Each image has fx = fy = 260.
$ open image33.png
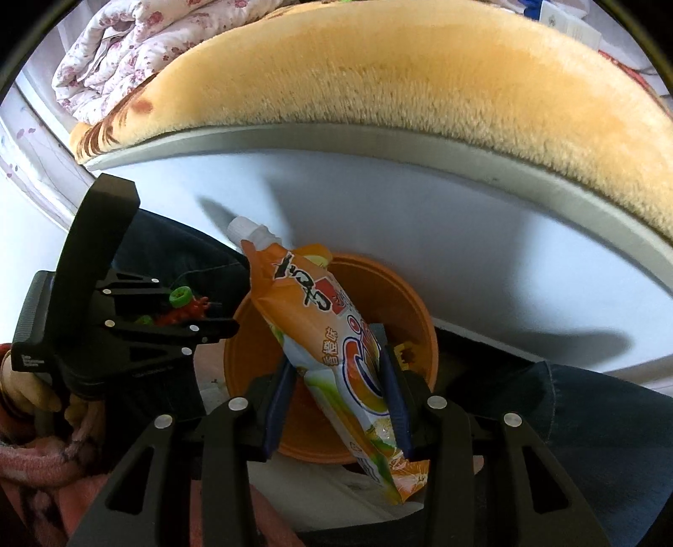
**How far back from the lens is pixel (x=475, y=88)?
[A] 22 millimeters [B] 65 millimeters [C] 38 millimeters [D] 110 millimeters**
[B] 65 millimeters

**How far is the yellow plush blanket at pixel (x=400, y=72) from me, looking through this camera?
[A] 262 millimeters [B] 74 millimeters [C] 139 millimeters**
[B] 74 millimeters

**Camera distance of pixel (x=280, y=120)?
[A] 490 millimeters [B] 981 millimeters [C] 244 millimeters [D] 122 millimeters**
[D] 122 millimeters

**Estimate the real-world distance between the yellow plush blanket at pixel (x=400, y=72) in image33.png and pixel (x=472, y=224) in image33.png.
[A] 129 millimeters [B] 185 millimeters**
[A] 129 millimeters

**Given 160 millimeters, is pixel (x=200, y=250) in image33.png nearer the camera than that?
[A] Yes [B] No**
[B] No

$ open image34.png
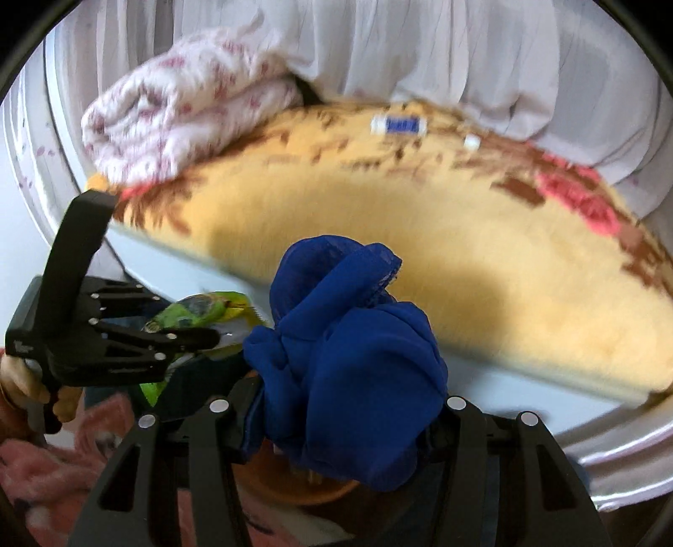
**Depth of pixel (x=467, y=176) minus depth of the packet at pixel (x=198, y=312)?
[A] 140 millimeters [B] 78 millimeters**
[A] 140 millimeters

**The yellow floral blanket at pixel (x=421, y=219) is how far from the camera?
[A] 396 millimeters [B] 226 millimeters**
[B] 226 millimeters

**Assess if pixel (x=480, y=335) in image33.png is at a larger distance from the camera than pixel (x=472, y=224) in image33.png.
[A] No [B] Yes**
[B] Yes

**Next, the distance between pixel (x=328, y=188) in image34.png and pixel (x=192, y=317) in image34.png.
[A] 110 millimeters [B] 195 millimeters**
[B] 195 millimeters

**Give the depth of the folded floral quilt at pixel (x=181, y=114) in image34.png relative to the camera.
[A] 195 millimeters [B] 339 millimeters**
[B] 339 millimeters

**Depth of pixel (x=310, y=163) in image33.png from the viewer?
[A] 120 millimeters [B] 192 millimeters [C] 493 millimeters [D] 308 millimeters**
[B] 192 millimeters

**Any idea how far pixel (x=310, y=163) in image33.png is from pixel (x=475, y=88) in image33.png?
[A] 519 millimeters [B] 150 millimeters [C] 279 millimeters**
[B] 150 millimeters

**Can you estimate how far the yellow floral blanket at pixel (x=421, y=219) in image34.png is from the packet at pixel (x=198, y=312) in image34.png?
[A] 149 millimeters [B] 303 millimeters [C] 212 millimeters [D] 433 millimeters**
[C] 212 millimeters

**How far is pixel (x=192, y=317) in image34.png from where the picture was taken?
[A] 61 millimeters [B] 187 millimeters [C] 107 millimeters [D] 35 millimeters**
[B] 187 millimeters

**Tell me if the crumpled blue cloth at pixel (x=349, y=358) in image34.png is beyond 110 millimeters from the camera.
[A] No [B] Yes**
[A] No

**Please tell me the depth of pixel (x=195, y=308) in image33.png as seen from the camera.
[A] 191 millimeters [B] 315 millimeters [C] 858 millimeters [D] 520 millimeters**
[A] 191 millimeters

